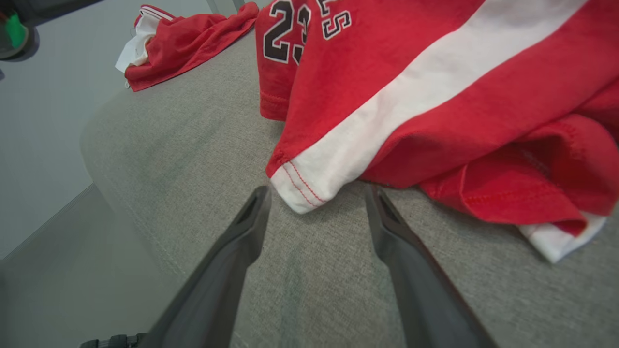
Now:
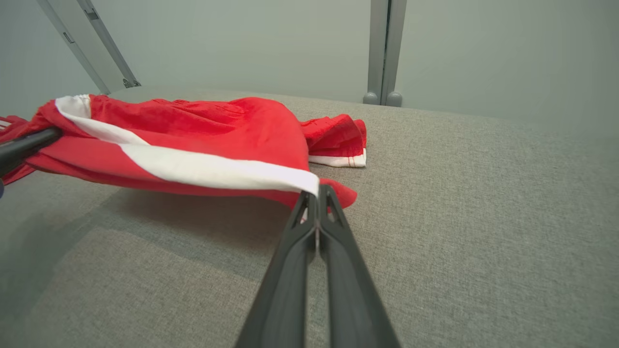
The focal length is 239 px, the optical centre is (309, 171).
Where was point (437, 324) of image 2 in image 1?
out of view
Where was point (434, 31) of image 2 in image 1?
out of view
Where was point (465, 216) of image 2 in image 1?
out of view
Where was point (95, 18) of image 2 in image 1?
out of view
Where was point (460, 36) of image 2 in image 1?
out of view
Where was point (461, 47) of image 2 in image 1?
out of view
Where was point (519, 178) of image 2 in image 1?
out of view
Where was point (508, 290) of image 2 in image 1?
out of view
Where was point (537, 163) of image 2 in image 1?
out of view
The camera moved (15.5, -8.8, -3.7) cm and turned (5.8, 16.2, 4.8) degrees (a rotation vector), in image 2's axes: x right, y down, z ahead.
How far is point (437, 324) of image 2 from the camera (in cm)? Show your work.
Match in image 1: out of view, so can't triangulate
Depth by eye: about 14.5 cm
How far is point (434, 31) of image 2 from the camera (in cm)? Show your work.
Match in image 1: out of view, so can't triangulate
Depth by eye: about 48.4 cm
